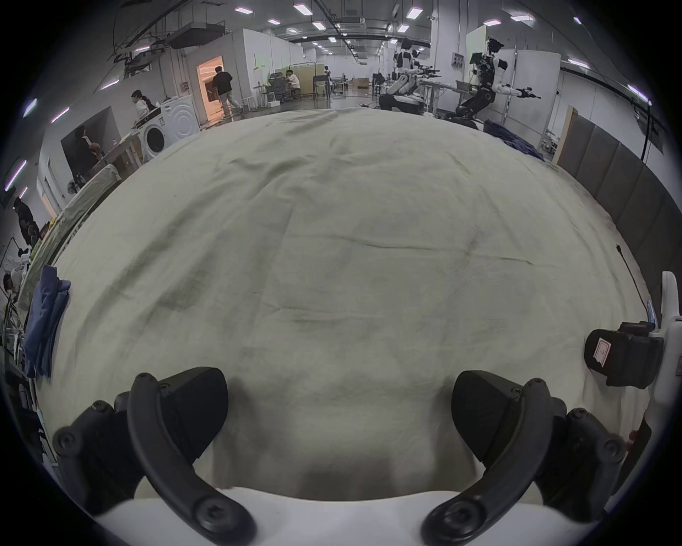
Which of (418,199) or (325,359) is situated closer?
(325,359)

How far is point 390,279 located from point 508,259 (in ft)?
0.358

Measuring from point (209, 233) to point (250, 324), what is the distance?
0.100m

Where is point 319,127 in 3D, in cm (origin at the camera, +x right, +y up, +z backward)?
(-4.6, 31.6, -36.0)

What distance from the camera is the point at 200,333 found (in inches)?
3.72

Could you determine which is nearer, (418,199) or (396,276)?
(396,276)

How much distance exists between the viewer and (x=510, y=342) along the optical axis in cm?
8.8

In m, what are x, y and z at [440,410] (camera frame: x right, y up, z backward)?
(0.046, -0.063, -0.073)

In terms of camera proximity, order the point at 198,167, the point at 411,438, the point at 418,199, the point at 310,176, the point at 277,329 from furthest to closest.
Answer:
the point at 198,167, the point at 310,176, the point at 418,199, the point at 277,329, the point at 411,438

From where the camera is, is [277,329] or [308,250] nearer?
[277,329]

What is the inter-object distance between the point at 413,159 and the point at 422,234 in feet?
0.557

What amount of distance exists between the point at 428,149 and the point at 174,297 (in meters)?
0.389

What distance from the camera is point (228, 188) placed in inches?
7.54

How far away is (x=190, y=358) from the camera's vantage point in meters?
0.085

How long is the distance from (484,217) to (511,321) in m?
0.112

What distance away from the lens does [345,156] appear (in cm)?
23.6

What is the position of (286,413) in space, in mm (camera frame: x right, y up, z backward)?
(-24, -62, -74)

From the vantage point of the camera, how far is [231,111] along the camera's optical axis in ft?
14.728

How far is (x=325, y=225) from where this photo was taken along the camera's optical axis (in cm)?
14.7

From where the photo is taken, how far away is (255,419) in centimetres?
7.0

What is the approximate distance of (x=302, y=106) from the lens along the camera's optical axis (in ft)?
12.640

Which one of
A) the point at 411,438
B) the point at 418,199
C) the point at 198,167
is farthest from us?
the point at 198,167

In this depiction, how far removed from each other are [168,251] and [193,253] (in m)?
0.036
